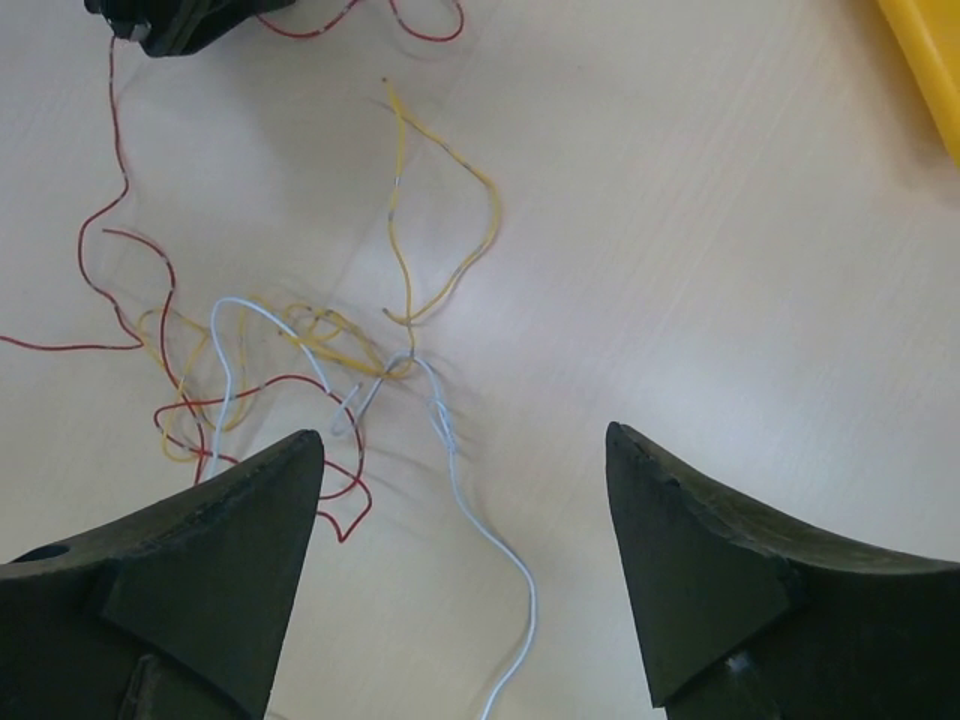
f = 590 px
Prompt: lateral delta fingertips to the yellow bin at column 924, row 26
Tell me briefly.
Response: Maybe 0.178 m to the right.

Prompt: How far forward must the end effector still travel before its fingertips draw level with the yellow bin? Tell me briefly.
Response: 0.165 m.

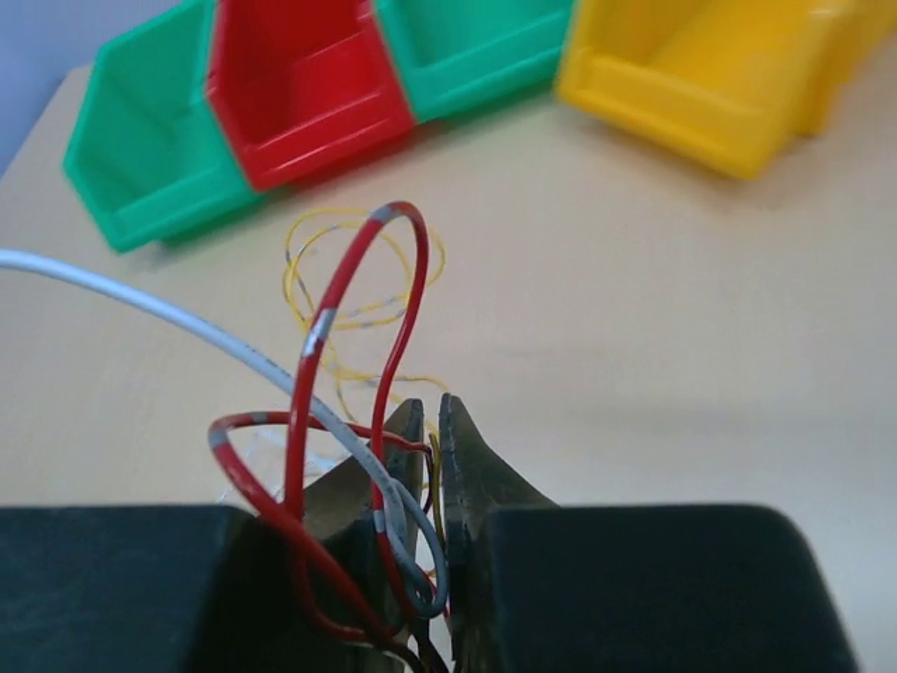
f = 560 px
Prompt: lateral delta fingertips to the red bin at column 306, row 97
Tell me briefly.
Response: Maybe 0.109 m to the left.

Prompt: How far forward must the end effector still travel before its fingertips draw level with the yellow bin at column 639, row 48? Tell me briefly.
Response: 0.247 m.

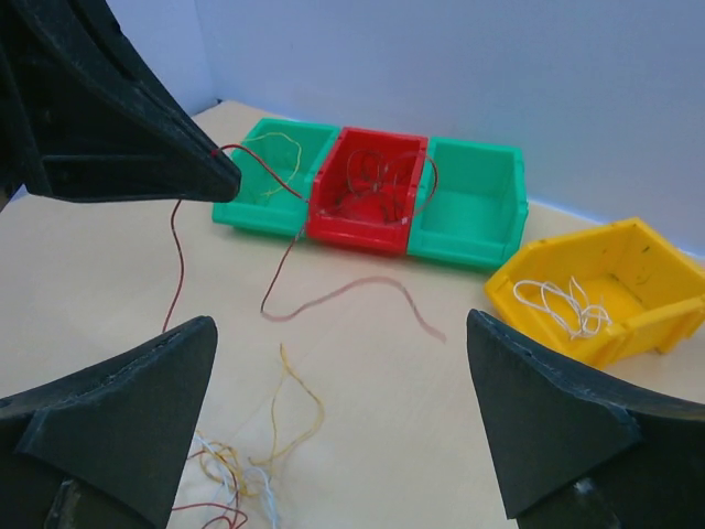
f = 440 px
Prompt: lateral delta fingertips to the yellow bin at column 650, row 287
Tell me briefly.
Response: Maybe 0.317 m to the right.

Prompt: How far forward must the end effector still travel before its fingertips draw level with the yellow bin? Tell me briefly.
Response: 0.192 m.

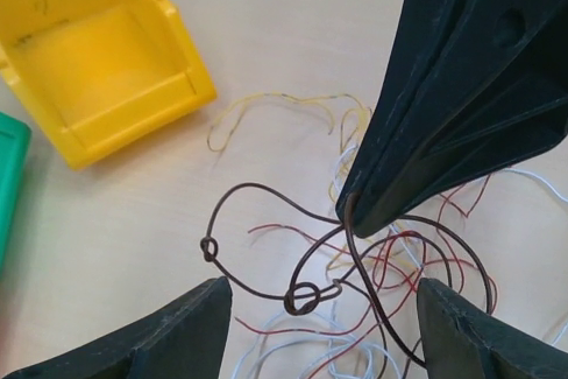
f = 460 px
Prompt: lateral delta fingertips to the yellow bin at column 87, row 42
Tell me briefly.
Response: Maybe 0.216 m to the left.

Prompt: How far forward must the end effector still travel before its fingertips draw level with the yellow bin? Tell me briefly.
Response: 0.301 m.

